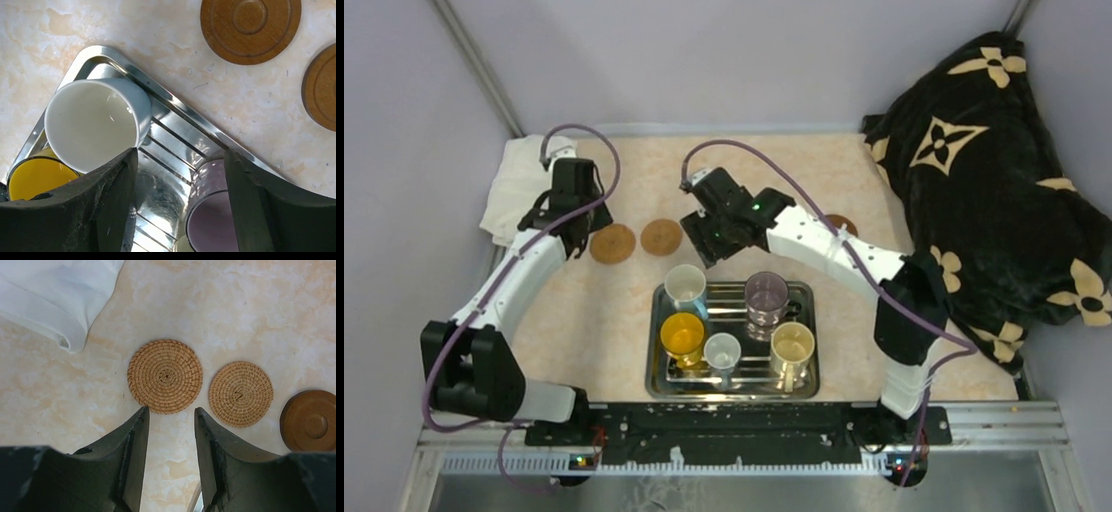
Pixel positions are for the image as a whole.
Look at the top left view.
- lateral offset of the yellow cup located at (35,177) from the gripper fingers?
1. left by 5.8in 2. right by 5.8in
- 1.
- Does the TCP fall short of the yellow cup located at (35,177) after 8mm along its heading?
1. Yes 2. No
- 1.
